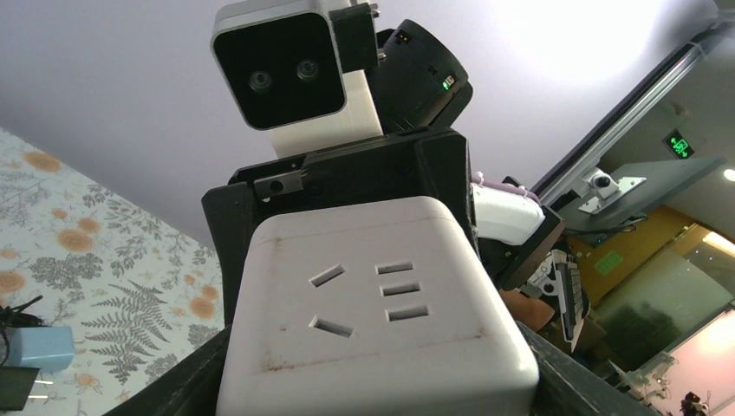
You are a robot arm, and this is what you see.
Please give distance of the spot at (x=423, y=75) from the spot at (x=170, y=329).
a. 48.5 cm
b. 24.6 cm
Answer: a. 48.5 cm
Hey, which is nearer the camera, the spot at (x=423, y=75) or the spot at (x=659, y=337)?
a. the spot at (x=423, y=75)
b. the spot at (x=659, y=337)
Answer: a. the spot at (x=423, y=75)
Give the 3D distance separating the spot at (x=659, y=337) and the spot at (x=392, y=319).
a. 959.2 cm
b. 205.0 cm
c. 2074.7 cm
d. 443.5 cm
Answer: d. 443.5 cm
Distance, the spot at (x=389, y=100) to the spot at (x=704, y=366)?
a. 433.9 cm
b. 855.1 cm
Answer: a. 433.9 cm
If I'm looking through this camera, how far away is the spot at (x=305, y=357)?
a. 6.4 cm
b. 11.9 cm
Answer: a. 6.4 cm
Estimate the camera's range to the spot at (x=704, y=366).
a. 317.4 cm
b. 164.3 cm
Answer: a. 317.4 cm
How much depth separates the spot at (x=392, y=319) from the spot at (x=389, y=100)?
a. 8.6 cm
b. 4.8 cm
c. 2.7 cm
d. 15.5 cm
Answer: d. 15.5 cm
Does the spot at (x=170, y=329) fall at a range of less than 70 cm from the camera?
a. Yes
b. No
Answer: a. Yes
